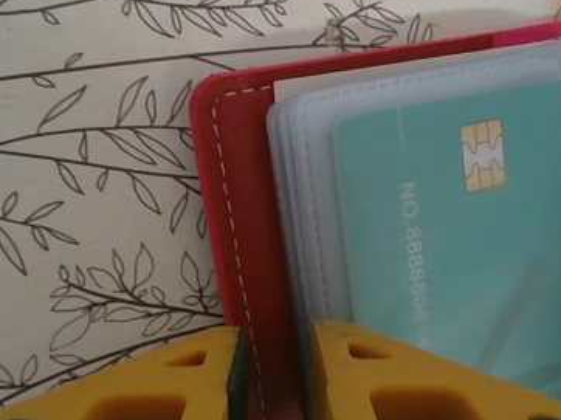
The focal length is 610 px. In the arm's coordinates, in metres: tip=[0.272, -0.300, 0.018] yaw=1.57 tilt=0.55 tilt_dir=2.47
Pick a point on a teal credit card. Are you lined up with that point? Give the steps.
Teal credit card: pixel (474, 220)
Spot straight below the gripper: (268, 344)
Gap right in the picture ≈ 0.034 m
Gap up in the picture ≈ 0.018 m
Picture right, in the arm's axes = (cos(yaw), sin(yaw)) = (cos(1.57), sin(1.57)) = (0.001, 1.000)
Picture up, in the arm's axes = (-sin(yaw), cos(yaw)) = (-1.000, 0.001)
Move = gap right × picture right + gap up × picture up = 0.034 × (0.001, 1.000) + 0.018 × (-1.000, 0.001) = (-0.018, 0.034) m
Target = tip + move = (0.272, -0.300) + (-0.018, 0.034) = (0.254, -0.266) m
Length of the move = √((-0.018)² + 0.034²) = 0.038 m
Lined up (within 0.02 m)? 0.038 ≥ 0.02, so no
